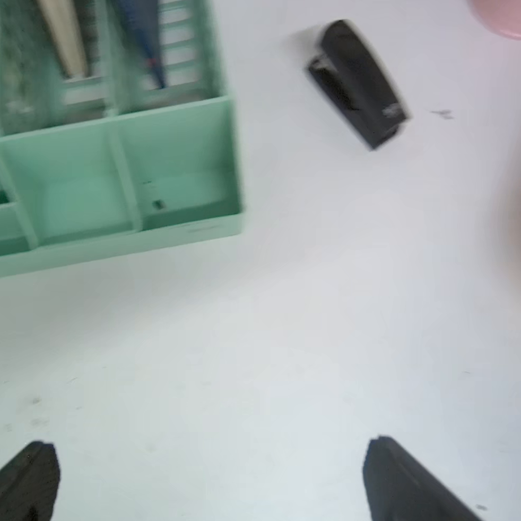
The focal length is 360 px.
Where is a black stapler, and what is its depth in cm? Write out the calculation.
Pixel: (348, 75)
Endpoints: (321, 37), (393, 135)
Size in pixels = √((393 − 321)² + (135 − 37)²) = 122 px
Real size ≈ 10.1 cm
Distance from the camera = focal length × real size / size in pixels = 360 × 10.1 / 122 = 29.8 cm
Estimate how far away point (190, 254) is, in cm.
30.6
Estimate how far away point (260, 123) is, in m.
0.34
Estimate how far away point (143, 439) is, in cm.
27.2
